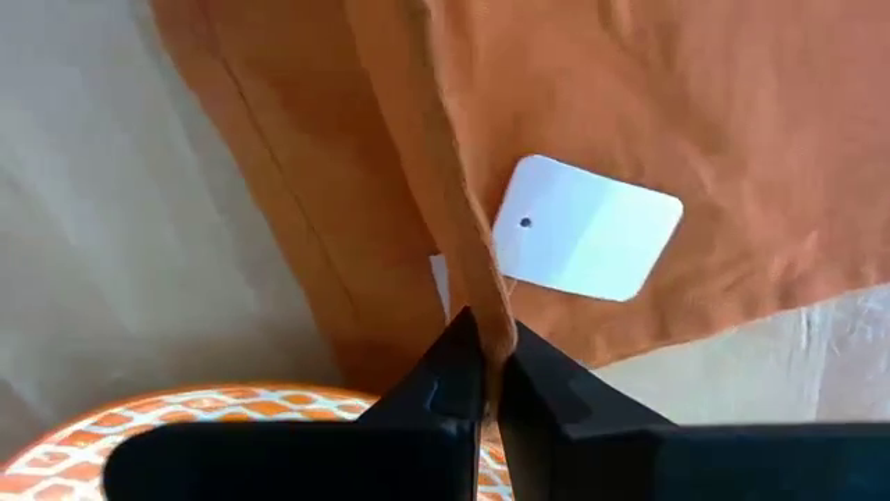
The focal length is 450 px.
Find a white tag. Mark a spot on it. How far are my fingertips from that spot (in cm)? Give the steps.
Where the fingertips would meet: at (489, 329), depth: about 10.9 cm
White tag: at (586, 224), depth: about 13.0 cm
Ahead = object depth - fingertip depth = 13.0 - 10.9 = 2.1 cm
Right of the fingertips: about 3.0 cm
Down from the fingertips: about -2.6 cm
Distance = sqrt(ahead^2 + right^2 + down^2) = sqrt(2.1^2 + 3.0^2 + (-2.6)^2) = 4.5 cm
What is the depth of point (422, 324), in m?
0.139
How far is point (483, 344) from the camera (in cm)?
8.7
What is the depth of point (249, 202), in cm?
12.4
